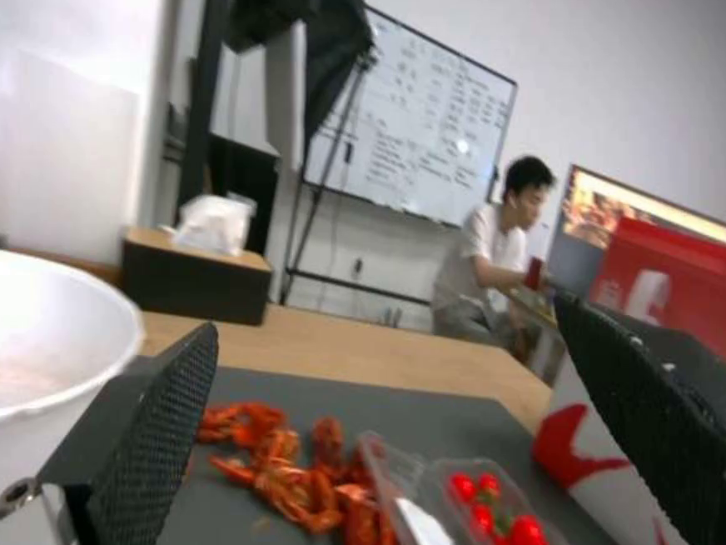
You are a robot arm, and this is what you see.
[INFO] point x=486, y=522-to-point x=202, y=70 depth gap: 14.4 inches.
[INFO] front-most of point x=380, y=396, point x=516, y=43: Point x=380, y=396.
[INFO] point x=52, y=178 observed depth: 22.1 inches.
